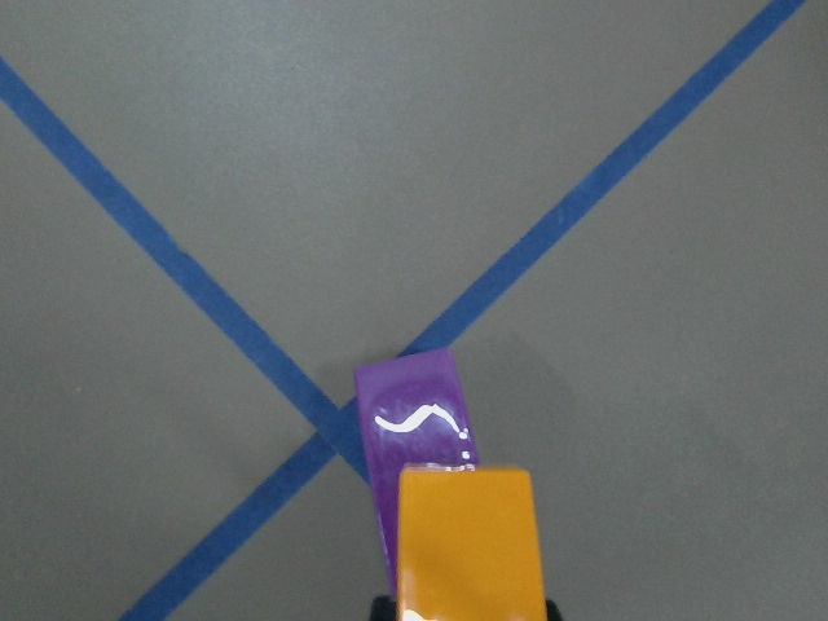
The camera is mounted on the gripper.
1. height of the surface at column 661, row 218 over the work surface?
0 millimeters.
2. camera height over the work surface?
203 millimeters.
